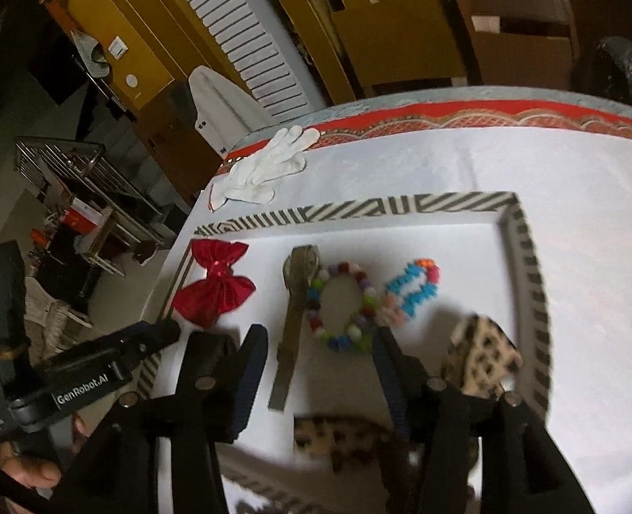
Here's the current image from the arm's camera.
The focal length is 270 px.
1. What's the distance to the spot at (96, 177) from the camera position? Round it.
around 59 in
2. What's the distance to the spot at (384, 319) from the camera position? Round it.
around 7 in
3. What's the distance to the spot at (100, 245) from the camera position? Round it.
around 72 in
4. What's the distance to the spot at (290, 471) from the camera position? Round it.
around 6 in
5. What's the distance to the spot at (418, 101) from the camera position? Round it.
around 13 in
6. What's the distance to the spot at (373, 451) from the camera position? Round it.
around 5 in
